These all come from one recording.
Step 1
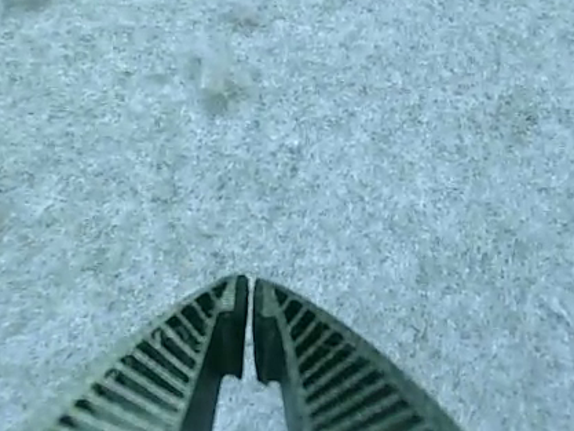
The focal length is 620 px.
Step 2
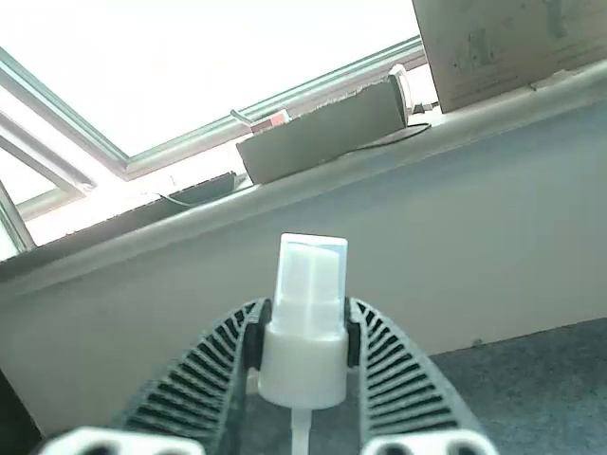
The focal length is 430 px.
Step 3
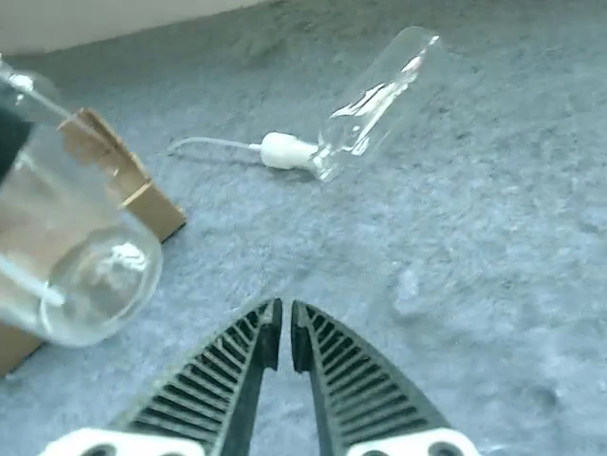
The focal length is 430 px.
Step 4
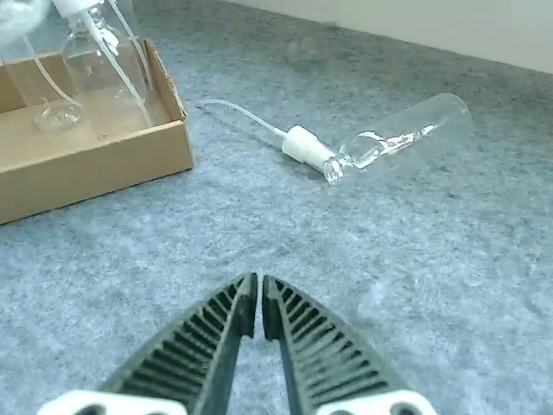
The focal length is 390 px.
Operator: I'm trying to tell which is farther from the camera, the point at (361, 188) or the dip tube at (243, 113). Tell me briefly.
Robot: The dip tube at (243, 113).
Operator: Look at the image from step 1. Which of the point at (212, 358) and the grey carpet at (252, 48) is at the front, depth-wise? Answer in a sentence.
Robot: The point at (212, 358) is closer.
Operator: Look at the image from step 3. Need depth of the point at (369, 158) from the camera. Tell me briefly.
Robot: Depth: 26.6 centimetres.
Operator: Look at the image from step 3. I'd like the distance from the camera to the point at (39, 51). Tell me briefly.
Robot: Around 57.9 centimetres.
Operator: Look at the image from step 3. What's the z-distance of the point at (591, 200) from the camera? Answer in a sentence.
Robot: I'd say 20.1 centimetres.
